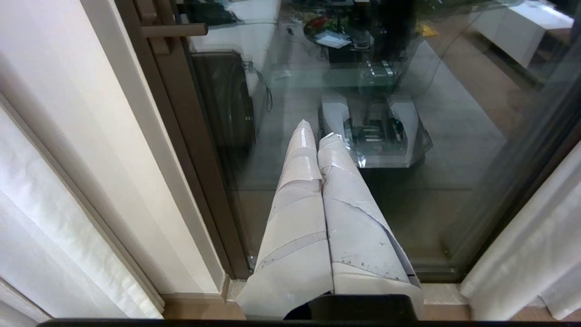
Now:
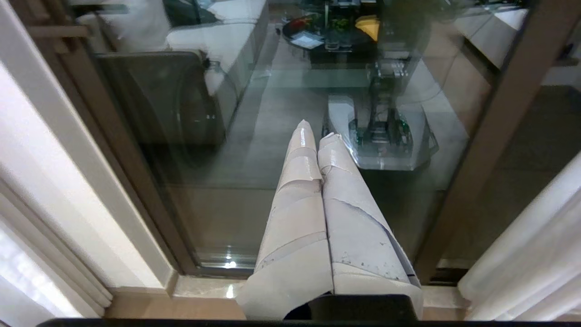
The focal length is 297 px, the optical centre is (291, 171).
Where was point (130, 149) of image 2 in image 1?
[206, 152]
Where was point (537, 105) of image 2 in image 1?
out of view
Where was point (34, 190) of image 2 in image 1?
[110, 197]
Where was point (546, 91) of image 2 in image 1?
out of view
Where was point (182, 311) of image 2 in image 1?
[238, 317]
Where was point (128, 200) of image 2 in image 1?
[195, 204]
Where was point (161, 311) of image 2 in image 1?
[217, 317]
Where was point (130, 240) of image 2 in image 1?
[196, 245]
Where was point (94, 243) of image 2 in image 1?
[158, 249]
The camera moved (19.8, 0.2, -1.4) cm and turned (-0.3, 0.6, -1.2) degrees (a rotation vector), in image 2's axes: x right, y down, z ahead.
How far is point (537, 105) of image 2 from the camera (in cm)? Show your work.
Match in image 1: out of view, so can't triangulate
Estimated depth ≈ 61.5 cm
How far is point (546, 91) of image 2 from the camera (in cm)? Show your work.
Match in image 1: out of view, so can't triangulate
Estimated depth ≈ 59.3 cm
